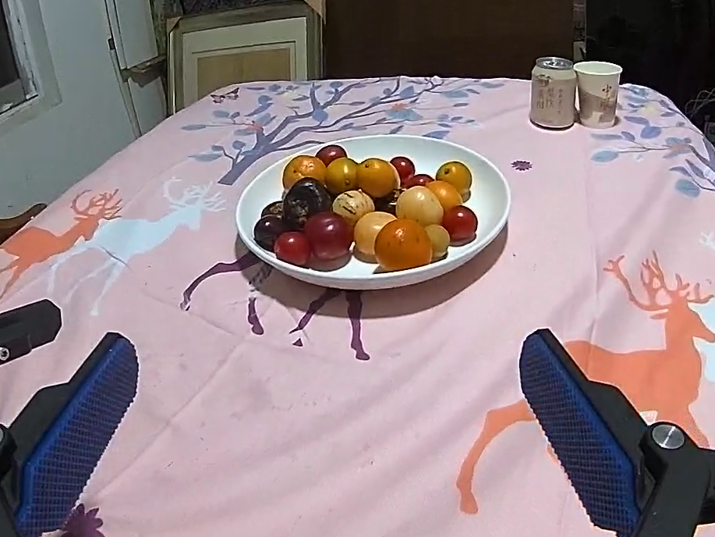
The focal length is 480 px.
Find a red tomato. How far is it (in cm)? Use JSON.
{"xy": [459, 220], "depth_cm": 39.6}
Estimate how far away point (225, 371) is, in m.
0.32
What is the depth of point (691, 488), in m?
0.05
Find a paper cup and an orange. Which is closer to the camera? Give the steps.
Paper cup: pixel (598, 79), depth ≈ 56.3 cm
Orange: pixel (403, 245), depth ≈ 35.4 cm
Compare the depths: 35.4 < 56.3
Closer: orange
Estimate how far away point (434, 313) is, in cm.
34.7
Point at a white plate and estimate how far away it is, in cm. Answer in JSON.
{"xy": [490, 192], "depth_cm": 44.6}
